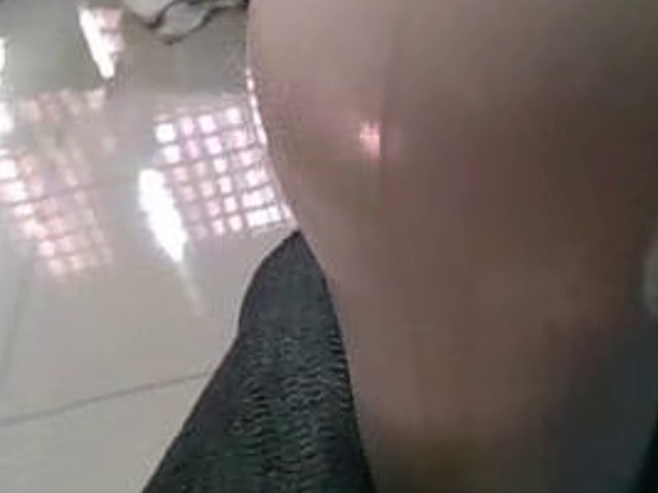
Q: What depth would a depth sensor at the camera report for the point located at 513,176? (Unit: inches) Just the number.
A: 2.7
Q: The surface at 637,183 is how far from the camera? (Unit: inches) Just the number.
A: 2.8
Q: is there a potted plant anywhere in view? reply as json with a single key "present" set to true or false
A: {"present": false}
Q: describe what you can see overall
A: a big, smooth, brownish-pink rounded surface fills most of the right side, very close to the camera and a bit blurry. next to it at the bottom is a dark grey piece with a ridged texture. behind them is a shiny pale tiled floor with bright grid-like reflections on it.
